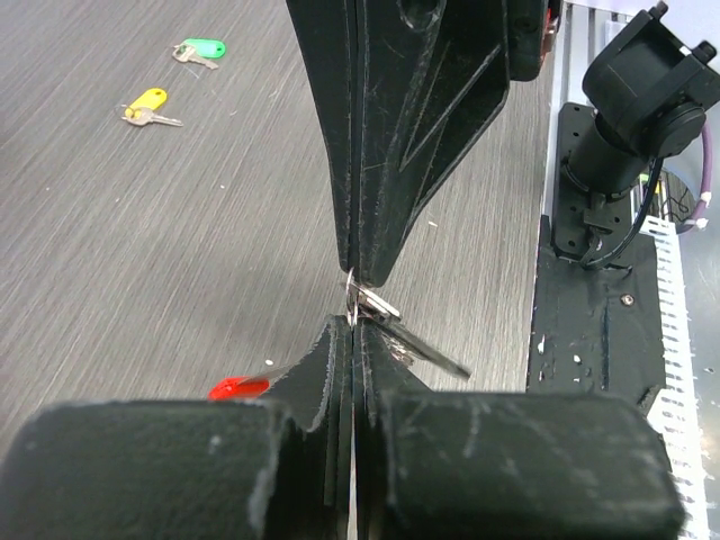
range offset the surface at x=187, y=116 behind the surface at x=410, y=487: 40.7 centimeters
the surface at x=403, y=196-the surface at x=609, y=228 closer to camera: the surface at x=403, y=196
the surface at x=239, y=332 camera range: 33.4 centimeters
measured depth of the surface at x=136, y=269: 35.4 centimeters
camera-to-surface at x=390, y=323 distance: 15.7 centimeters
